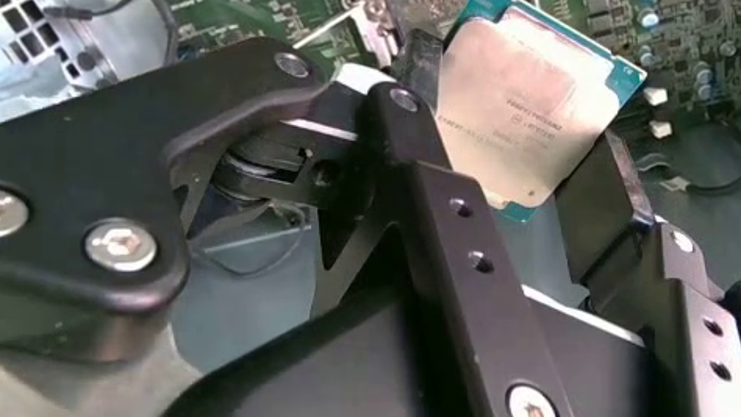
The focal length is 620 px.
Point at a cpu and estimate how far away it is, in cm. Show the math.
Position in the image: (530, 102)
Edges: (440, 61), (590, 149)
Span in the image = √((590 - 440)² + (149 - 61)²) = 174 px
Physical span ≈ 4.2 cm
Depth = focal length · physical span / span in the image = 620 · 4.2 / 174 = 15.0 cm
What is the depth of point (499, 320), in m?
0.07
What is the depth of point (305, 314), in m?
0.31
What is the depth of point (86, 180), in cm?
6.6
